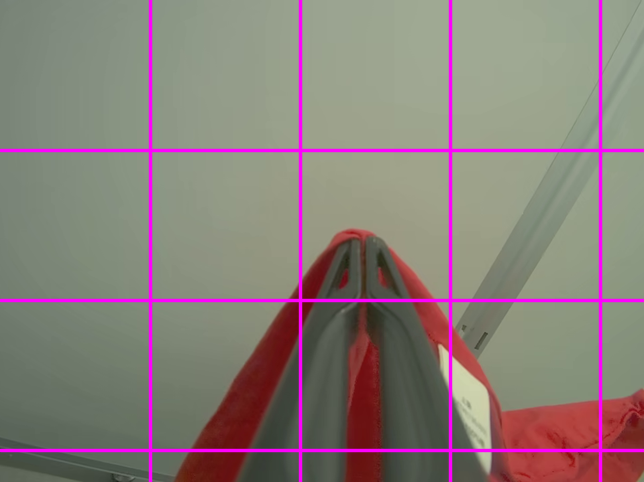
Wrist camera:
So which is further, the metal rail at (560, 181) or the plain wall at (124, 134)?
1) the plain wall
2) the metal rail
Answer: 2
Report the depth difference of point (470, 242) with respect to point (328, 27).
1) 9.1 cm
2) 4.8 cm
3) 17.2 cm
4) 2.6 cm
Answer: 1
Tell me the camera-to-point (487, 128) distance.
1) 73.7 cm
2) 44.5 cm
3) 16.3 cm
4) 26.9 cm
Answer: 2
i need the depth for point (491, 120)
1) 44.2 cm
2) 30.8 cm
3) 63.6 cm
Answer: 1
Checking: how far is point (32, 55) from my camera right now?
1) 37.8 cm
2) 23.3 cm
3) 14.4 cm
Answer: 1
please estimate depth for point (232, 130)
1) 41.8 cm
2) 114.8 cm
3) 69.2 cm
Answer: 1
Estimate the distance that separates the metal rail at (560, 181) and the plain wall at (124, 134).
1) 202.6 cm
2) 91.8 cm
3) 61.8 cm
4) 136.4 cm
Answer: 3
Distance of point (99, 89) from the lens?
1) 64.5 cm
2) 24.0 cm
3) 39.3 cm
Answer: 3
